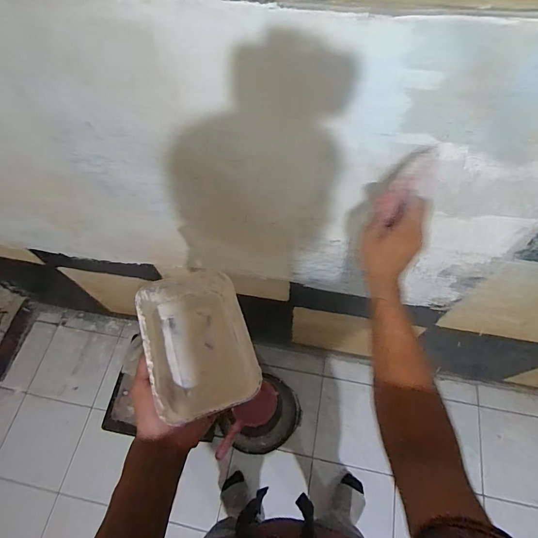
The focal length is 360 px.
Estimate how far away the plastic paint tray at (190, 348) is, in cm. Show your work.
Edges: (170, 276), (216, 413)
Actual size: about 17.5 cm
Apparent size = sqrt((216 - 170)^2 + (413 - 276)^2) = 145 px
Depth = focal length * actual size / apparent size = 360 * 17.5 / 145 = 43.4 cm
